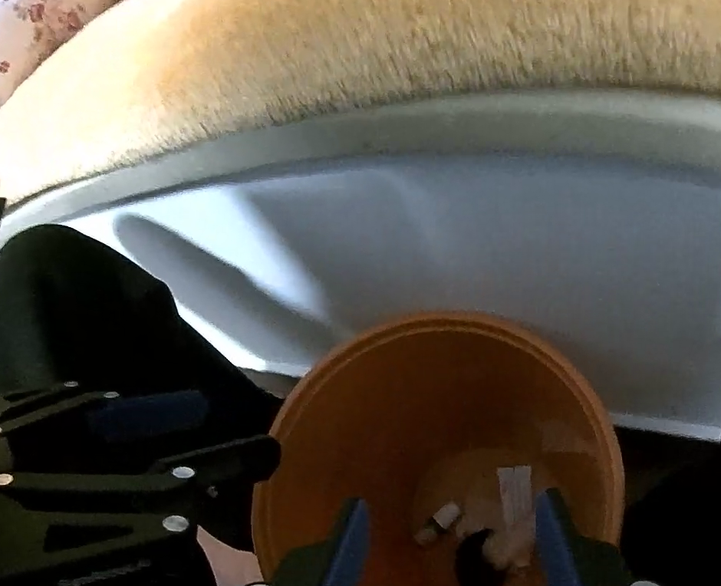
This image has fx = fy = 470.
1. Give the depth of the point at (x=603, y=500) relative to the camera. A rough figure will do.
I'd say 226 mm.
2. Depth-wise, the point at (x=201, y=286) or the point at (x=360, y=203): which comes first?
The point at (x=360, y=203) is closer to the camera.
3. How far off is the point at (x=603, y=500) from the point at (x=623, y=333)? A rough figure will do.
Estimated: 103 mm.
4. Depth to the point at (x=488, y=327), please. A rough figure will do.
It's about 294 mm away.
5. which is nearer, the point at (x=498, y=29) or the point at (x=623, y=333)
The point at (x=498, y=29), by the look of it.
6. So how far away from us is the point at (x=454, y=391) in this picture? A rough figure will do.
About 382 mm from the camera.
